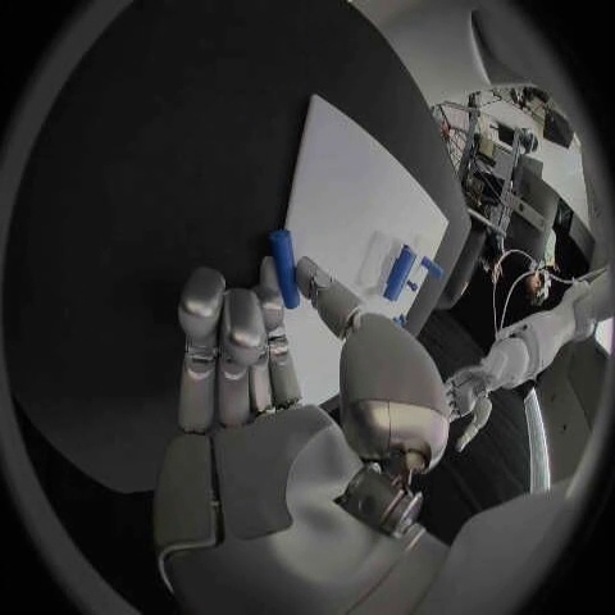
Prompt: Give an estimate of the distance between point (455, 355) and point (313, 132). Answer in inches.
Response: 99.2

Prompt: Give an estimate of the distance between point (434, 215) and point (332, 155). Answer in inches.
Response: 9.2

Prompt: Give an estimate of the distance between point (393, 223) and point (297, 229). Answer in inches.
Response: 4.9

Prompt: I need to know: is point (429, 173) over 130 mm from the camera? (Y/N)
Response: Y

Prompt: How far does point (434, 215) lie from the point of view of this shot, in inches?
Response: 8.7

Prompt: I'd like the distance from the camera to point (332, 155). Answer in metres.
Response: 0.103

